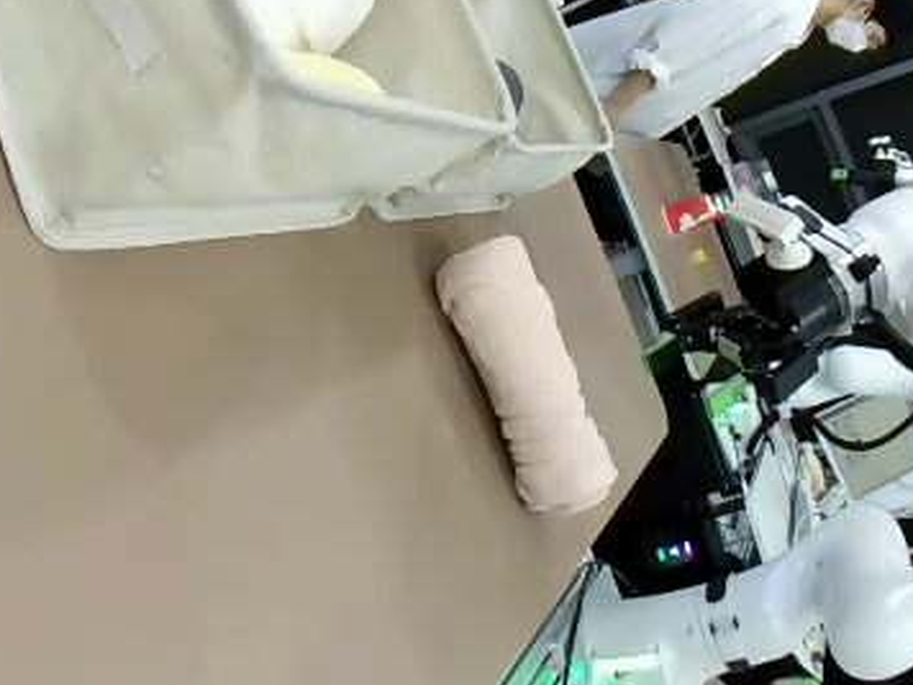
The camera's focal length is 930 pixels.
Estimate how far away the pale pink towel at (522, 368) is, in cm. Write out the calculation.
Real span ≈ 20.7 cm
Edge pixels: (474, 250), (580, 509)
Span in the image = √((580 − 474)² + (509 − 250)²) = 280 px
Depth = focal length × real span ÷ span in the image = 930 × 20.7 ÷ 280 = 68.8 cm
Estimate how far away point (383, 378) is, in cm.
58.9
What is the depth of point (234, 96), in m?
0.32
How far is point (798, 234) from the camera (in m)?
0.76
